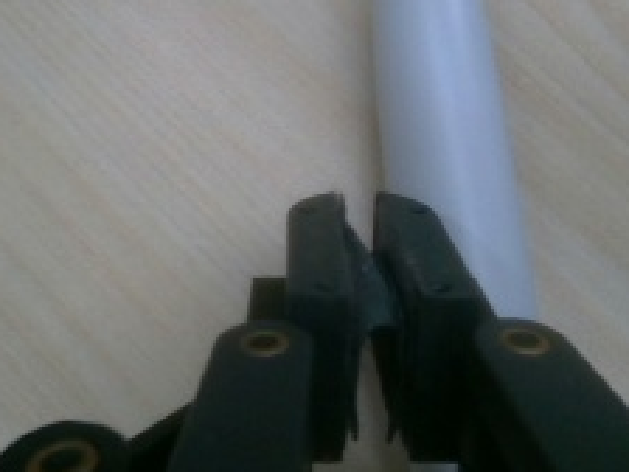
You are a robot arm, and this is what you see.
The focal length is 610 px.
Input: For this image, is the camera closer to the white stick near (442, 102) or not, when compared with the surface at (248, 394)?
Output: No.
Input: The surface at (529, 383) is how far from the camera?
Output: It's roughly 6.3 cm from the lens.
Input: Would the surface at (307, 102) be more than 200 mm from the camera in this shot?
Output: No.
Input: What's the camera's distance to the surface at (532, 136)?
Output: The camera is 14.1 cm from the surface at (532, 136).
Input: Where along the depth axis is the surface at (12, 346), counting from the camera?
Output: Looks like 12.3 cm.
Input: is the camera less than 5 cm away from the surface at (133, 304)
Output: No.
